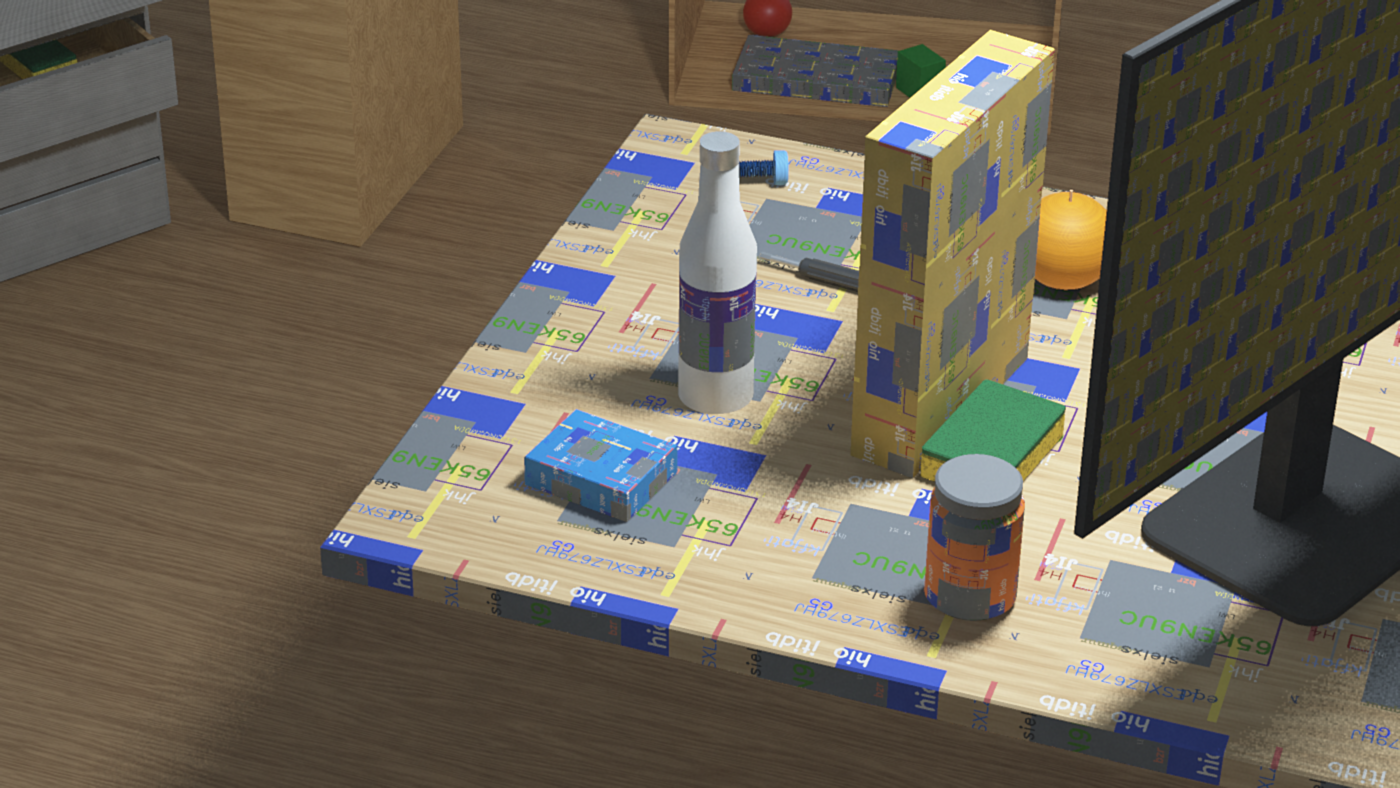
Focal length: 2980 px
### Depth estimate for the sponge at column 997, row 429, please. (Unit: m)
That's 2.29 m.

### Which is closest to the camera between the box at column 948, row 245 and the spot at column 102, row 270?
That would be the box at column 948, row 245.

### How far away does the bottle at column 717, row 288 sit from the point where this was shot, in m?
2.29 m, roughly.

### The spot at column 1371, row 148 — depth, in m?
Roughly 2.06 m from the viewpoint.

